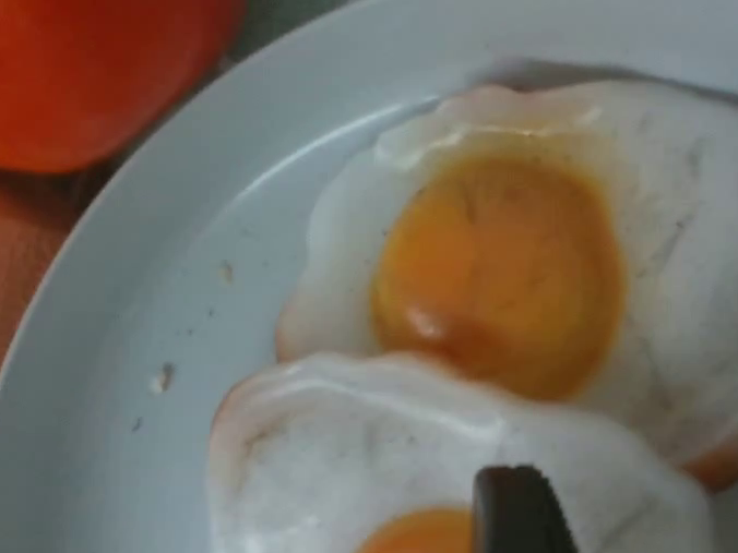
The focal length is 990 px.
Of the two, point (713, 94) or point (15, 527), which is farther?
point (15, 527)

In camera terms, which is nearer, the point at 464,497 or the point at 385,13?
the point at 464,497

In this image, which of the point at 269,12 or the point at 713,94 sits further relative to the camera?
the point at 269,12

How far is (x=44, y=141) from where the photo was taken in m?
0.176

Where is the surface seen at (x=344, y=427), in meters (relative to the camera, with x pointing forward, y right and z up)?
(0.147, -0.004, -0.022)

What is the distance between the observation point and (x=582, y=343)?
147mm

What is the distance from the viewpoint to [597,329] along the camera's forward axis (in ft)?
0.482

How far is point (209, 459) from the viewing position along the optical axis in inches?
6.26

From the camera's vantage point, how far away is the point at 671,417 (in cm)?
14.3

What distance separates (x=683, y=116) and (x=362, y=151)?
5.3 cm

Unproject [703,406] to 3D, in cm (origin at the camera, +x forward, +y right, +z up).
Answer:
(14.2, 4.7, -1.8)

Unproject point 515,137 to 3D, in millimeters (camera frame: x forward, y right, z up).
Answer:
(162, 23, 22)

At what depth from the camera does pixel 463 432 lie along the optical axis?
0.138m

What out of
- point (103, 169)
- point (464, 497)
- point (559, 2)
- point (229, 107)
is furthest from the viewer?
point (103, 169)

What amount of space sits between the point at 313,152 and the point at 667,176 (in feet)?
0.203

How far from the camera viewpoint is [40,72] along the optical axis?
0.536 feet

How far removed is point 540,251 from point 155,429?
8.4 centimetres

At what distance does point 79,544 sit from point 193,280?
2.23 inches

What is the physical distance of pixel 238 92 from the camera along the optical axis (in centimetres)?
17.9

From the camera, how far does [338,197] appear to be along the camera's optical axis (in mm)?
175

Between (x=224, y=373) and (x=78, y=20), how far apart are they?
0.223 ft

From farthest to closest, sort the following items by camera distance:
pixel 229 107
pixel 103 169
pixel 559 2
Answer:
pixel 103 169 → pixel 229 107 → pixel 559 2
